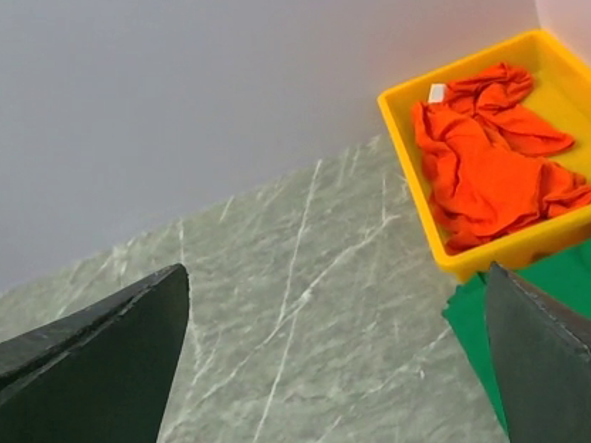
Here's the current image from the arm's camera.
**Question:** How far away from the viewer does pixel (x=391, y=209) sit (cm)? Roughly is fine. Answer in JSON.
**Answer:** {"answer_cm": 69}

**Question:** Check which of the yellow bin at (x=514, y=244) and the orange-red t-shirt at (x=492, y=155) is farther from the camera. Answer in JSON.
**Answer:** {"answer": "orange-red t-shirt"}

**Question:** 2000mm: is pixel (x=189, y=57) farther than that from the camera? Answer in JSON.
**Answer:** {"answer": false}

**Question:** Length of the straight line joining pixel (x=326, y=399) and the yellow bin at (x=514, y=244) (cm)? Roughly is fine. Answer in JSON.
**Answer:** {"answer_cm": 23}

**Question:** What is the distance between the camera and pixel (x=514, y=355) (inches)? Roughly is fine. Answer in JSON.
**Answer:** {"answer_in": 5}

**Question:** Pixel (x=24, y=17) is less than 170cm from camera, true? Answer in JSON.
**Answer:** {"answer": true}

